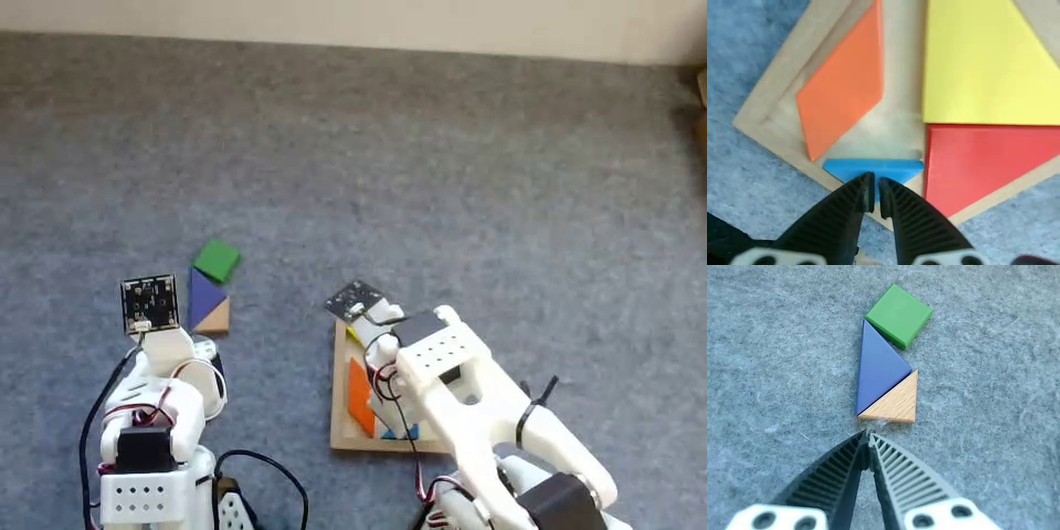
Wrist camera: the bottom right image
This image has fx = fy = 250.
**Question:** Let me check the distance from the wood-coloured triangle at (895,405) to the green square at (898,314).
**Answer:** 0.062 meters.

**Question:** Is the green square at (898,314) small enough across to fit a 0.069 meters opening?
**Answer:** Yes.

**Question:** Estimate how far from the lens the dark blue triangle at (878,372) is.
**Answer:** 0.154 meters.

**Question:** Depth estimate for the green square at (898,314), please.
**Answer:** 0.169 meters.

